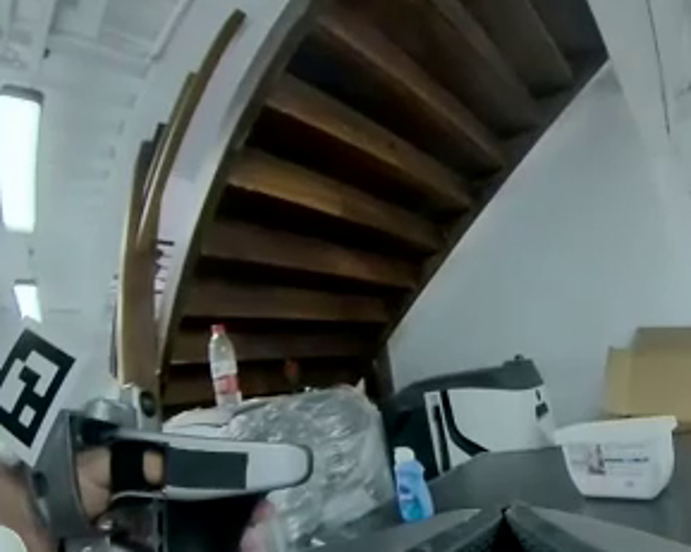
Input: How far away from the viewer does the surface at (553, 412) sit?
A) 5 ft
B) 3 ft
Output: A) 5 ft
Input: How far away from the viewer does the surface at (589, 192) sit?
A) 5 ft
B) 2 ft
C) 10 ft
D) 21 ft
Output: A) 5 ft
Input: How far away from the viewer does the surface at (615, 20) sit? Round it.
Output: 4 ft.
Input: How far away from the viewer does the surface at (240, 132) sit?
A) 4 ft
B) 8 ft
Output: A) 4 ft
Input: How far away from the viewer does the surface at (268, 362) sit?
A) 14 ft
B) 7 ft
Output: B) 7 ft
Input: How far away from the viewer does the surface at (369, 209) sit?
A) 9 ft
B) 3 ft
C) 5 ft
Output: C) 5 ft
